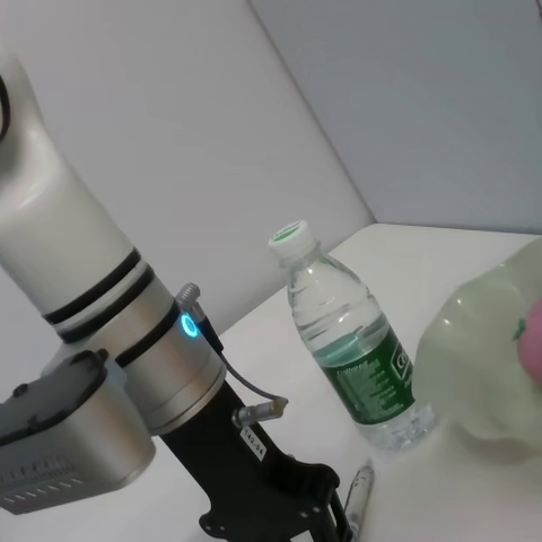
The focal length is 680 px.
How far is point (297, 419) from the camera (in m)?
0.611
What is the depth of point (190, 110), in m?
0.858
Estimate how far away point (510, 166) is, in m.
0.639
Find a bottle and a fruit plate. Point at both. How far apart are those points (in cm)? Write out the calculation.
Bottle: at (343, 326), depth ~ 46.9 cm
Fruit plate: at (471, 375), depth ~ 48.4 cm
Offset across the image ~ 9.8 cm
Depth offset = 48.4 - 46.9 = 1.5 cm
Distance = sqrt(offset across the image**2 + depth offset**2) = sqrt(9.8**2 + 1.5**2) = 9.9 cm
